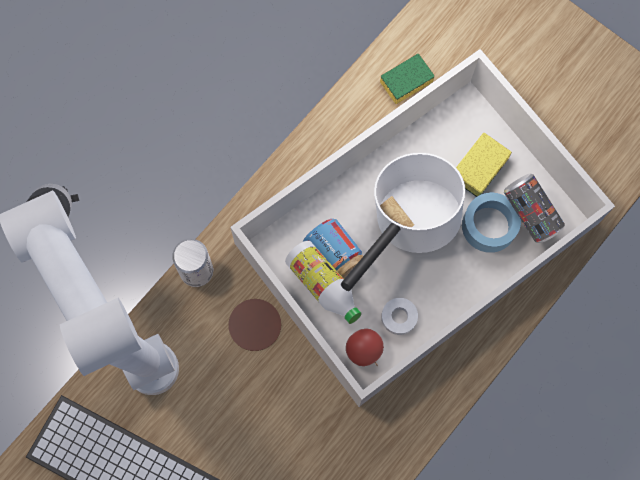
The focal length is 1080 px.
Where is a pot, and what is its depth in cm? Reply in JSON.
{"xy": [422, 202], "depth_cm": 213.1}
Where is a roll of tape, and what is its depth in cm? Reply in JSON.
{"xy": [477, 236], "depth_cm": 208.4}
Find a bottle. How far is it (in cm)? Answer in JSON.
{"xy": [322, 280], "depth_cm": 197.4}
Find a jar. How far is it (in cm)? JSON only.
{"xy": [335, 246], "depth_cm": 203.9}
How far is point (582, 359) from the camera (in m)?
2.775
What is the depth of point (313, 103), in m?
2.951
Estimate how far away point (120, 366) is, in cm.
159.5
